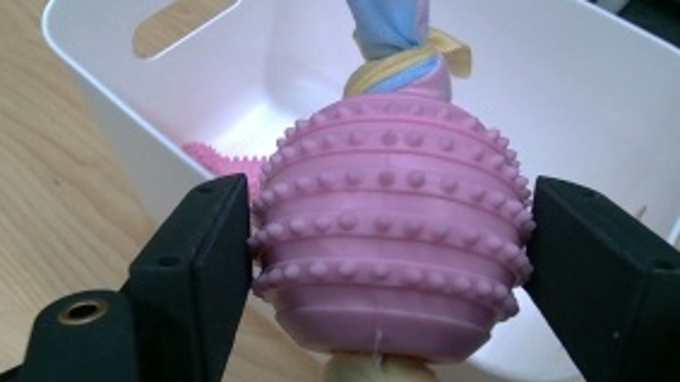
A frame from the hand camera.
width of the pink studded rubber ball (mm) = 50
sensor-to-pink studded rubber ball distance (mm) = 81
